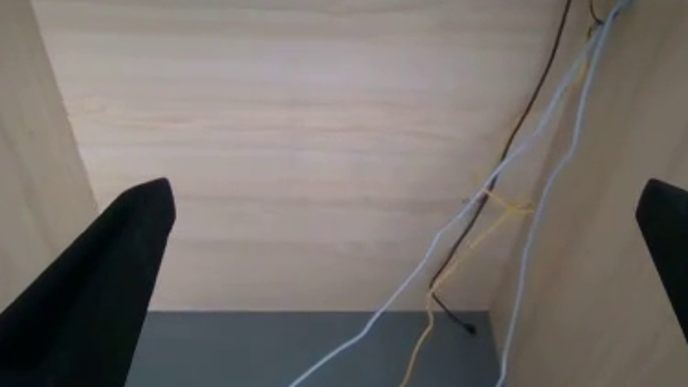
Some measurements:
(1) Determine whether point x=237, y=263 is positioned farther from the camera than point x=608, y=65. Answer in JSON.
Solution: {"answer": true}
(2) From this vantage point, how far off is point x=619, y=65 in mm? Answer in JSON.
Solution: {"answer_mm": 768}
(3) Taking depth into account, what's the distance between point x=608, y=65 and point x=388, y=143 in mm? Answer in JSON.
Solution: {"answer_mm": 327}
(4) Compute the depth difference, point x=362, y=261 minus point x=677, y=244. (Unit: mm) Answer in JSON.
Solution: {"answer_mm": 1010}
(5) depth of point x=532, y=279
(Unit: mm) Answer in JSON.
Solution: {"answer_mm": 1012}
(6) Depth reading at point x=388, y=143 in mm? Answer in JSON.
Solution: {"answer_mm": 953}
